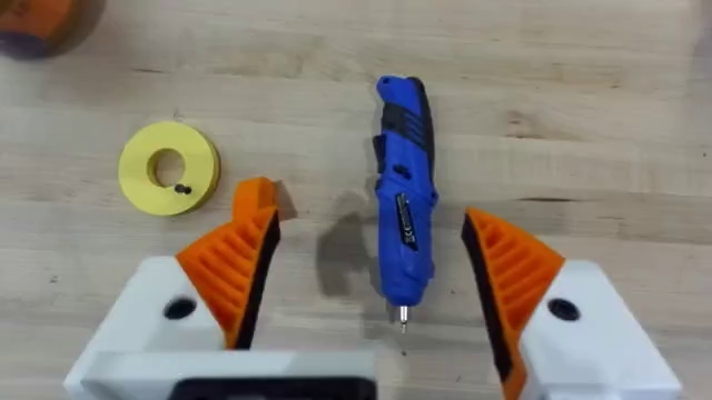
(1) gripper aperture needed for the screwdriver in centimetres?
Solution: The physical width of the screwdriver comes out to 5.3cm.
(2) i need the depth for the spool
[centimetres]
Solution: The distance between the lens and the spool is 39.3cm.
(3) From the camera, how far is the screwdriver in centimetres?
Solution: The distance between the lens and the screwdriver is 34.8cm.
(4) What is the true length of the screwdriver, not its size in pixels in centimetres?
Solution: The estimate for the length of the screwdriver is 20.2cm.
